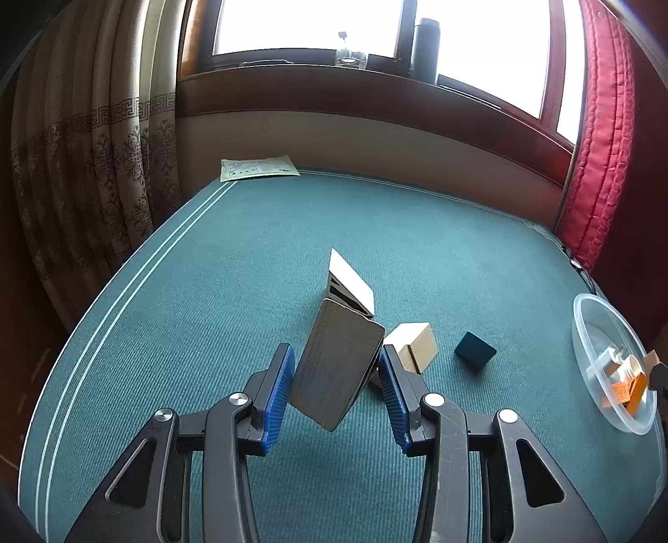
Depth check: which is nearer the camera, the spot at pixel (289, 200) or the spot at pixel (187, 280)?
The spot at pixel (187, 280).
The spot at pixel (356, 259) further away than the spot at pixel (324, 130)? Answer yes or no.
No.
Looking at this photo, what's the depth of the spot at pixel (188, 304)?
Around 190mm.
